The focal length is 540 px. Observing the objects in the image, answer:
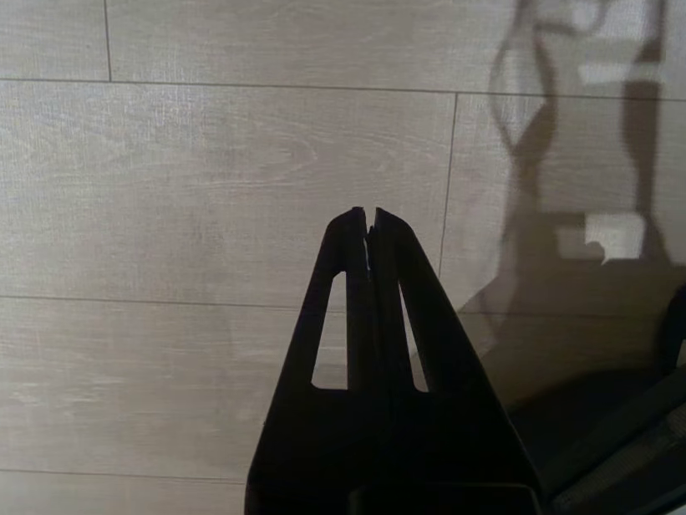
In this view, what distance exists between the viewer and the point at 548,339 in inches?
20.56

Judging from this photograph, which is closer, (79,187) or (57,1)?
(57,1)

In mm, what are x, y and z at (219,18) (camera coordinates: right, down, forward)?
(-99, -191, 428)

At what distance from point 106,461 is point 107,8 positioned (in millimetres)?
437

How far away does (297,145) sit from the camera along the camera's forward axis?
46.1cm

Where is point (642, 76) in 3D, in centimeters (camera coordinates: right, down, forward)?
(24.3, -14.8, 44.9)

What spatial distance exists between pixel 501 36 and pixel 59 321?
46.9 centimetres

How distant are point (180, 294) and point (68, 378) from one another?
0.494ft

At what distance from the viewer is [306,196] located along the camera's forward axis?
47.4 centimetres

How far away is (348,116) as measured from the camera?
17.88 inches

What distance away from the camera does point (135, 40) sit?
0.431 m

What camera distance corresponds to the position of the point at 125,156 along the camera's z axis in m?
0.460

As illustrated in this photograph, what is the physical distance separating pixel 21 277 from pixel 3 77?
180mm

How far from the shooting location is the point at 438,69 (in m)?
0.444

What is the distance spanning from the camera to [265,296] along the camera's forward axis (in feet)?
1.649

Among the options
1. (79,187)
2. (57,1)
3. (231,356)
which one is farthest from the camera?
(231,356)

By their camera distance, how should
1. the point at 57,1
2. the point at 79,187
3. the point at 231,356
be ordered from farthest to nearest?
the point at 231,356
the point at 79,187
the point at 57,1

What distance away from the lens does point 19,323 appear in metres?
0.508

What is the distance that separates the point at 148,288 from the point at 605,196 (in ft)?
1.367

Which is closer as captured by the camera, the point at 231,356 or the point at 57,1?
the point at 57,1

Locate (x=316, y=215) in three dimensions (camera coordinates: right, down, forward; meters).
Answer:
(-0.024, -0.038, 0.480)

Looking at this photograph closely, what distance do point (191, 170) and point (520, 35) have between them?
0.960ft
